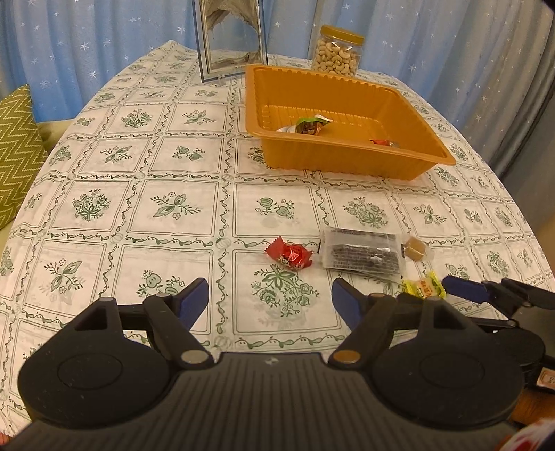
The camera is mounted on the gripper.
Q: Less than 3 in between the lens and the red candy @ (290, 256)?
A: no
Q: Along the viewing direction, how far away is the spot at pixel (366, 19)? Use inches. Use a full sentence.
A: The picture puts the spot at pixel (366, 19) at a depth of 23.6 in.
Q: What depth would a depth sensor at the camera report for the spot at pixel (386, 204)? Use inches. Use a full sentence.
A: The scene depth at the spot at pixel (386, 204) is 11.4 in.
Q: Roughly how far is the spot at pixel (366, 19) from the red candy @ (290, 256) in the actual scene? Use inches. Use a full sentence.
A: The vector from the spot at pixel (366, 19) to the red candy @ (290, 256) has a length of 33.1 in.
Q: How far are the spot at pixel (390, 39) and the spot at pixel (150, 215) from each other? Use inches. Use a full sentence.
A: The spot at pixel (150, 215) lies at a distance from the spot at pixel (390, 39) of about 34.3 in.
